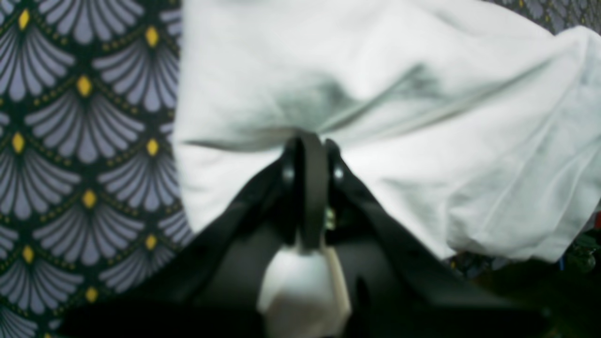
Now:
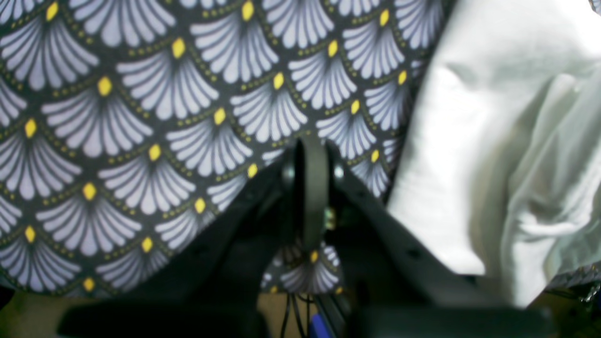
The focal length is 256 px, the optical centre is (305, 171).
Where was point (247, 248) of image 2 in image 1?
on the gripper
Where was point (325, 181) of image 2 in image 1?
moved
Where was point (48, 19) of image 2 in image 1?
moved
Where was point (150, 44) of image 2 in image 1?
moved
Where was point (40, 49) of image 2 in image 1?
moved
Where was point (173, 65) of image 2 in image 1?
moved
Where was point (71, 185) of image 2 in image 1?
moved
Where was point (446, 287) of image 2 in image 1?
on the gripper
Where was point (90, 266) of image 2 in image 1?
moved
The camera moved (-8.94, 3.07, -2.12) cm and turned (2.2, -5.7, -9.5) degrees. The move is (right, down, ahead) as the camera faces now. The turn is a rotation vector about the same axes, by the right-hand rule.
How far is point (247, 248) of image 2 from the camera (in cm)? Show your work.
Same point in image 1: it moves with the camera, so can't triangulate
Depth: about 7.8 cm
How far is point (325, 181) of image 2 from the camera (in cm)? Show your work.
Same point in image 1: it moved, so can't triangulate
Depth: about 9.4 cm
